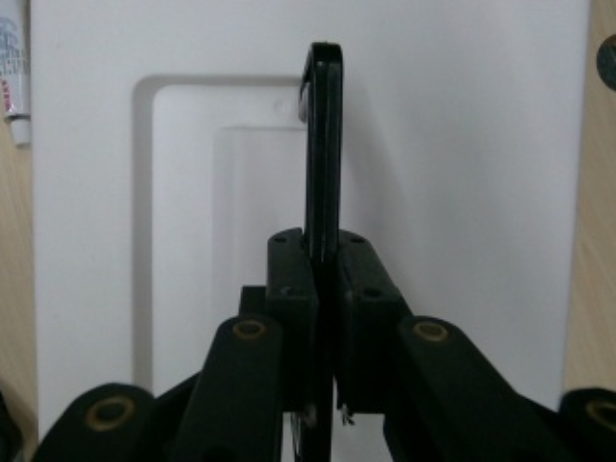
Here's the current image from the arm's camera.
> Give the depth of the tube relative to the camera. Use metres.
About 0.261 meters.
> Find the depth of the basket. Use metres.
Basket not found.
